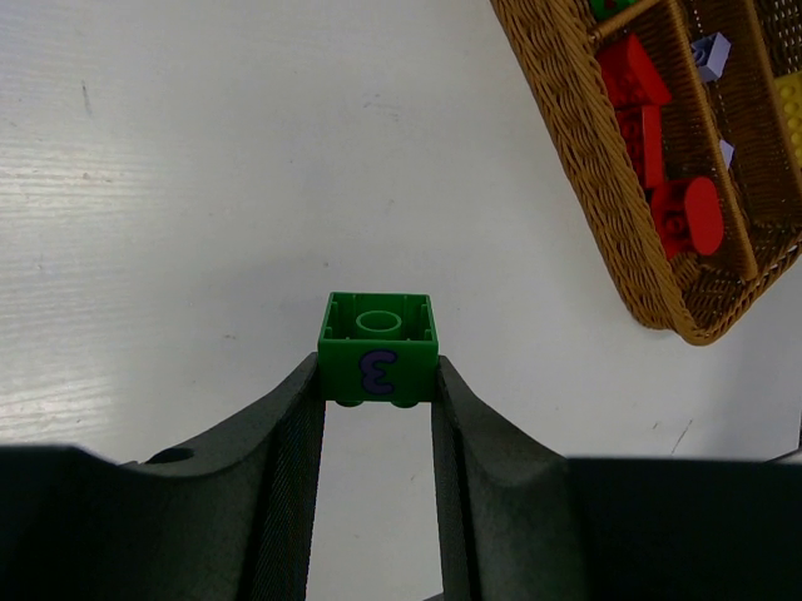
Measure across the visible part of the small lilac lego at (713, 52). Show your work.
Real size ≈ 3.6 cm
Opposite edges: (708, 35), (720, 77)
Size in the image = √((720 - 708)² + (77 - 35)²) = 44 px
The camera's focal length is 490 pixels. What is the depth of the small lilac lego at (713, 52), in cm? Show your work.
Depth = focal length · real size / size in the image = 490 · 3.6 / 44 = 40.1 cm
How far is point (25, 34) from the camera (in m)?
0.246
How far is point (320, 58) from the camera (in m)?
0.308
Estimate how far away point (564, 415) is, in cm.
43.3
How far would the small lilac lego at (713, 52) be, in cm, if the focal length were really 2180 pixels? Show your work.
Depth = focal length · real size / size in the image = 2180 · 3.6 / 44 = 178.4 cm
